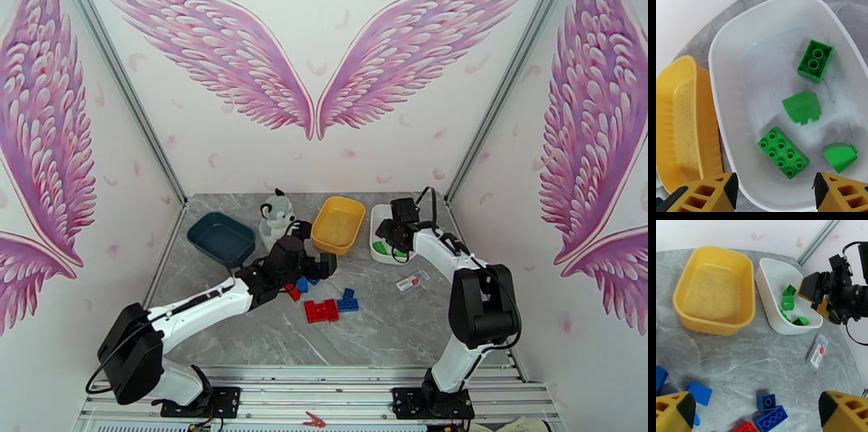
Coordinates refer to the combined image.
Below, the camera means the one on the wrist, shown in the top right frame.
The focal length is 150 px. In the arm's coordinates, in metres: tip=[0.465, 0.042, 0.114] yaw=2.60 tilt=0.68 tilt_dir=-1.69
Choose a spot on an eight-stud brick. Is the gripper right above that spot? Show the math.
Eight-stud brick: at (783, 152)
Spot straight below the gripper: (798, 157)
Error right in the picture ≈ -0.017 m
Error up in the picture ≈ 0.006 m
Picture right, in the arm's axes = (cos(yaw), sin(yaw)) = (cos(2.60), sin(2.60)) = (-0.857, 0.516)
Picture up, in the arm's axes = (-sin(yaw), cos(yaw)) = (-0.516, -0.857)
Move = error right * picture right + error up * picture up = -0.017 * (-0.857, 0.516) + 0.006 * (-0.516, -0.857) = (0.011, -0.014) m
New position = tip + move = (0.465, 0.042) + (0.011, -0.014) = (0.476, 0.028) m
Distance to move = sqrt(0.011^2 + (-0.014)^2) = 0.018 m
Lined up (within 0.02 m)? 0.018 < 0.02, so yes
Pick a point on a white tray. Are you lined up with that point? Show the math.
White tray: at (736, 45)
Spot straight below the gripper: (798, 157)
Error right in the picture ≈ -0.085 m
Error up in the picture ≈ 0.154 m
Picture right, in the arm's axes = (cos(yaw), sin(yaw)) = (cos(2.60), sin(2.60)) = (-0.857, 0.516)
Picture up, in the arm's axes = (-sin(yaw), cos(yaw)) = (-0.516, -0.857)
Move = error right * picture right + error up * picture up = -0.085 * (-0.857, 0.516) + 0.154 * (-0.516, -0.857) = (-0.007, -0.176) m
New position = tip + move = (0.465, 0.042) + (-0.007, -0.176) = (0.458, -0.134) m
Distance to move = sqrt((-0.007)^2 + (-0.176)^2) = 0.176 m
Lined up (within 0.02 m)? 0.176 >= 0.02, so no
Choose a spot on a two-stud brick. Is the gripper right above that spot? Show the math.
Two-stud brick: at (815, 60)
Spot straight below the gripper: (798, 157)
Error right in the picture ≈ 0.026 m
Error up in the picture ≈ 0.115 m
Picture right, in the arm's axes = (cos(yaw), sin(yaw)) = (cos(2.60), sin(2.60)) = (-0.857, 0.516)
Picture up, in the arm's axes = (-sin(yaw), cos(yaw)) = (-0.516, -0.857)
Move = error right * picture right + error up * picture up = 0.026 * (-0.857, 0.516) + 0.115 * (-0.516, -0.857) = (-0.082, -0.085) m
New position = tip + move = (0.465, 0.042) + (-0.082, -0.085) = (0.383, -0.043) m
Distance to move = sqrt((-0.082)^2 + (-0.085)^2) = 0.118 m
Lined up (within 0.02 m)? 0.118 >= 0.02, so no
